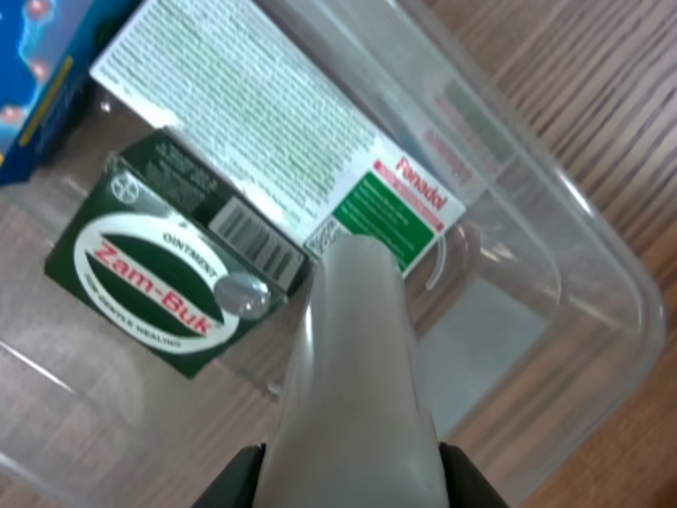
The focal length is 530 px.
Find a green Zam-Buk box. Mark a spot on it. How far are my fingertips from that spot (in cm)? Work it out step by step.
Where the fingertips would meet: pixel (352, 472), depth ≈ 9.5 cm
Green Zam-Buk box: pixel (170, 255), depth ≈ 16.3 cm
Forward = object depth - fingertip depth = 16.3 - 9.5 = 6.8 cm
Right of the fingertips ≈ -5.8 cm
Down from the fingertips ≈ -4.3 cm
Straight-line distance = sqrt(forward^2 + right^2 + down^2) = sqrt(6.8^2 + (-5.8)^2 + (-4.3)^2) = 9.9 cm
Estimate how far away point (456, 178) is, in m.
0.206
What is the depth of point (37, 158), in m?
0.181
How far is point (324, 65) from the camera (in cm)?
19.2
